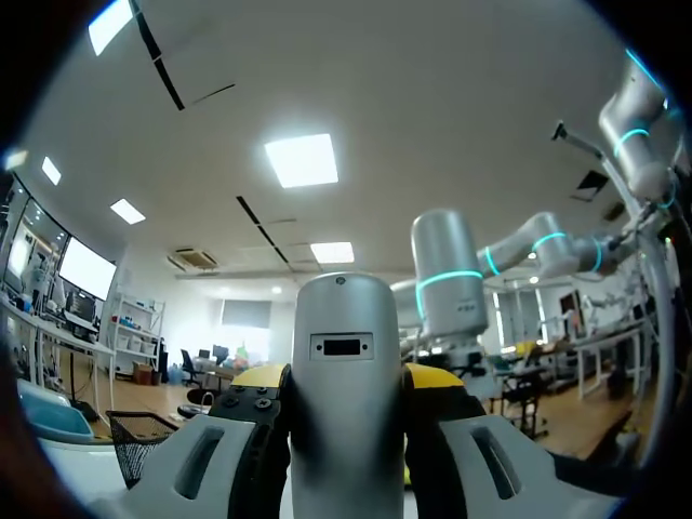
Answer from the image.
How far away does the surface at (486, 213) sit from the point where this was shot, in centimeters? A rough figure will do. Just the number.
260
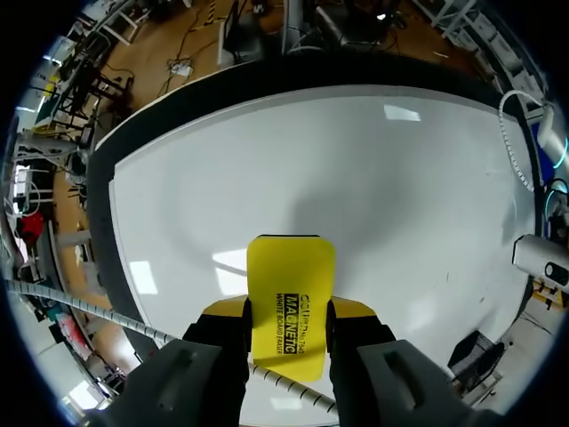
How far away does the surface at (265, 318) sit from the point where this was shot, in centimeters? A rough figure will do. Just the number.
9
